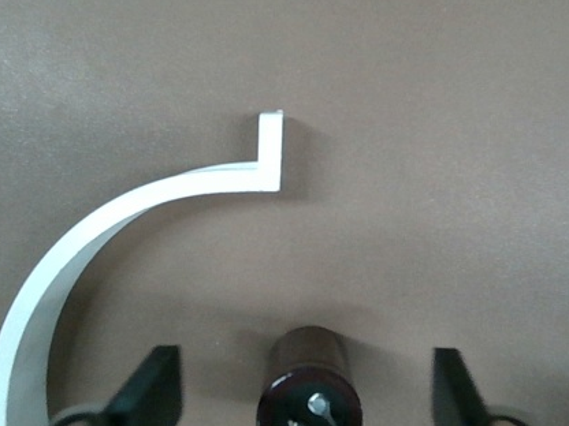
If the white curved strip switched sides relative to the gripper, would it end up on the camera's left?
No
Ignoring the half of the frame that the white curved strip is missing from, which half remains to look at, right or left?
Left
